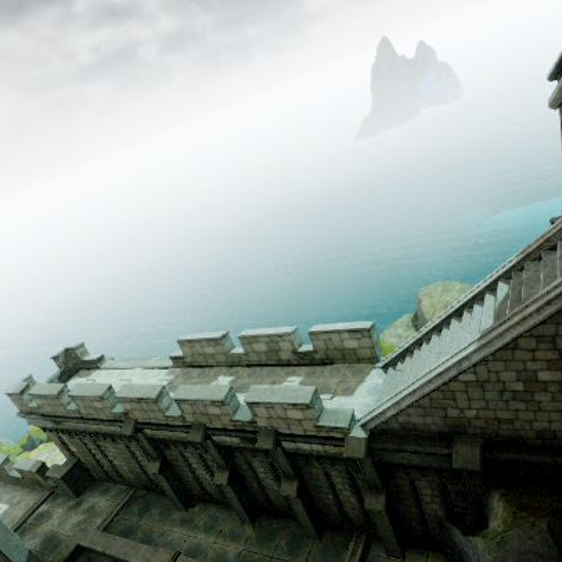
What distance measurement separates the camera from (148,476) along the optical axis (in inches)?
744

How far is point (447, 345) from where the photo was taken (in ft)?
36.0

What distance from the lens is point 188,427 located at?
48.3ft

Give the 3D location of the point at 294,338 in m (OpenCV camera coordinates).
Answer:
(0.46, 2.15, 15.65)

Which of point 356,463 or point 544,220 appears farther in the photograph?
point 544,220

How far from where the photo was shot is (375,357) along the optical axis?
14297mm

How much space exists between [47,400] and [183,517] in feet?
25.2

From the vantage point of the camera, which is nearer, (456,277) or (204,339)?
(204,339)

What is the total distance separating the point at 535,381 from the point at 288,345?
27.9 feet

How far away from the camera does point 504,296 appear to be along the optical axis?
10365mm

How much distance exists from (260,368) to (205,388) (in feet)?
10.3

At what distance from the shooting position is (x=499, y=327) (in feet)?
29.6

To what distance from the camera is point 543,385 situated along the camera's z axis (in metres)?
8.72

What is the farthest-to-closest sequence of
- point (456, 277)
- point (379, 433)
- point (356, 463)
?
1. point (456, 277)
2. point (356, 463)
3. point (379, 433)

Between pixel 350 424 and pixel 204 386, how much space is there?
16.7 feet

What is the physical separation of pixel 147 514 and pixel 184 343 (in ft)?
25.2

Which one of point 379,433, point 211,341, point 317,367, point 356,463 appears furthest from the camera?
point 211,341

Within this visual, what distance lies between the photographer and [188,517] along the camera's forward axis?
17232 millimetres

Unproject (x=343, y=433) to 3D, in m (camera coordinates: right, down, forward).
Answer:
(1.71, 4.22, 11.63)

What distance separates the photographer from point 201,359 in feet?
60.0

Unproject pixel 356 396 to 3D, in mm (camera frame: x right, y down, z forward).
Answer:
(2305, 3610, 13214)

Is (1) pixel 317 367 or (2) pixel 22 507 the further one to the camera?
(2) pixel 22 507

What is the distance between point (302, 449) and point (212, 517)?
6904 millimetres
